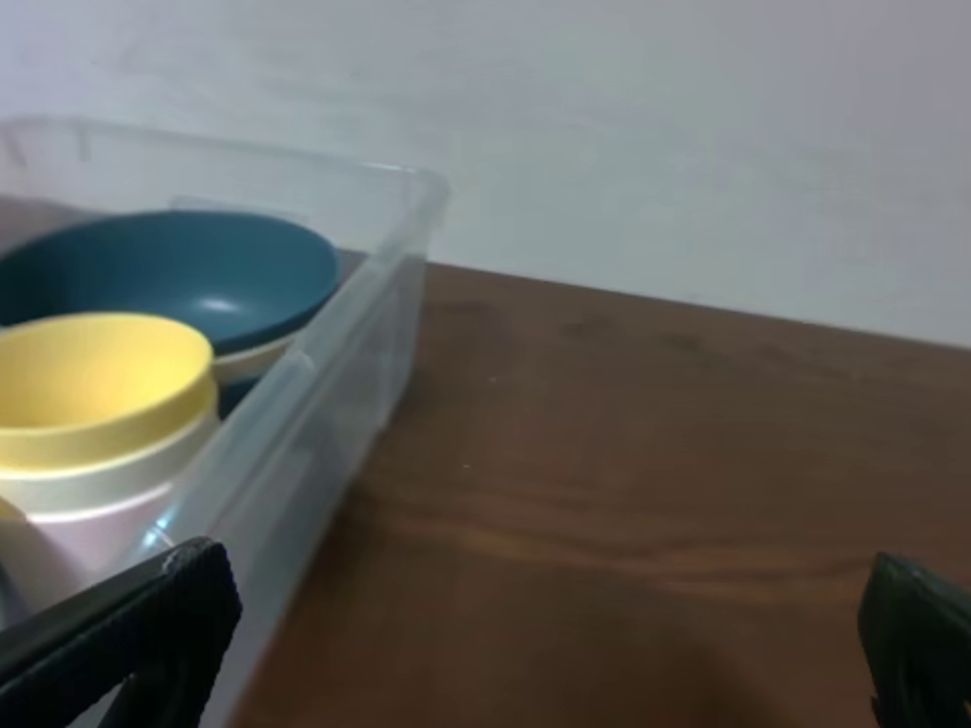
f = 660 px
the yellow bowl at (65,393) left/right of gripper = left
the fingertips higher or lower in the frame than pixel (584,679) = higher
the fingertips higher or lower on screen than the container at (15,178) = lower
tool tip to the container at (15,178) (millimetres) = 447
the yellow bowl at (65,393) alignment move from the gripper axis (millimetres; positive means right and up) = [-158, -28]
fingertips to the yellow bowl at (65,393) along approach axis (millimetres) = 119
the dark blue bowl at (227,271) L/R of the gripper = left
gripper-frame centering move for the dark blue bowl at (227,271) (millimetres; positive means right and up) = [-189, -43]
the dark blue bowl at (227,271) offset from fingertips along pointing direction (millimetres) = 307
